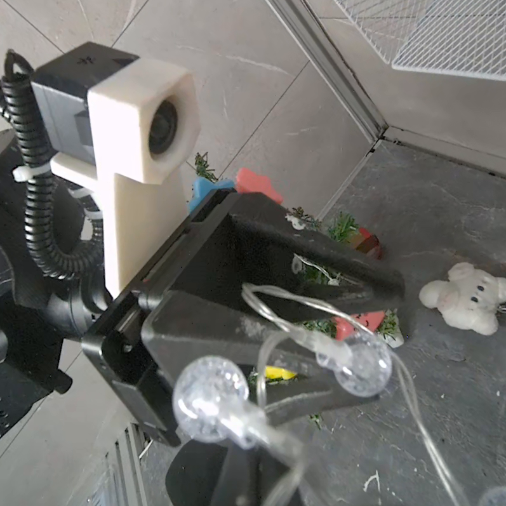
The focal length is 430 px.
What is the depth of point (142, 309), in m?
0.166
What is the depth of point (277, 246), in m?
0.185
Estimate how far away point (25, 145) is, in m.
0.136
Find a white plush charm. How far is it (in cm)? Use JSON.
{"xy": [467, 297], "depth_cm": 47.7}
